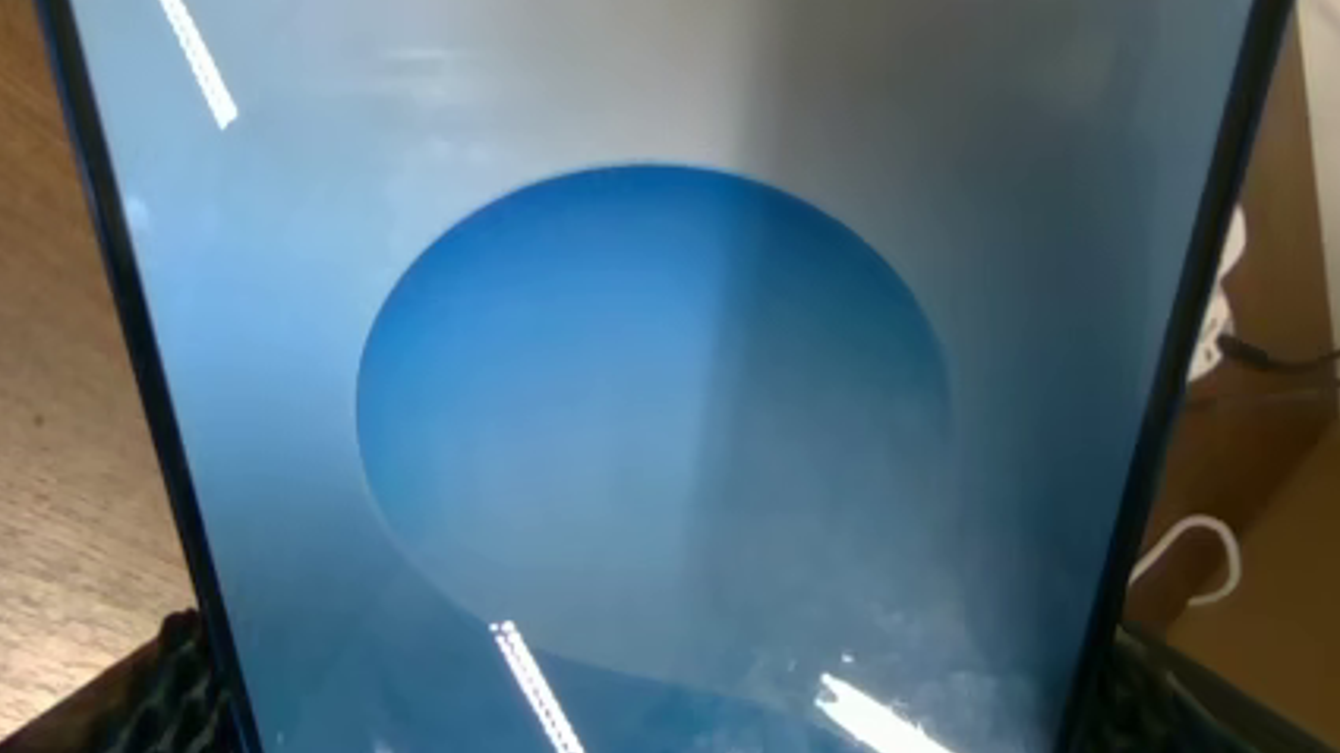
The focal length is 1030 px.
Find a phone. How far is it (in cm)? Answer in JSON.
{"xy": [666, 80], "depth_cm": 6.6}
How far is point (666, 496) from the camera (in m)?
0.079
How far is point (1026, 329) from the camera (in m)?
0.072
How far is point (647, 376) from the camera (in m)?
0.075
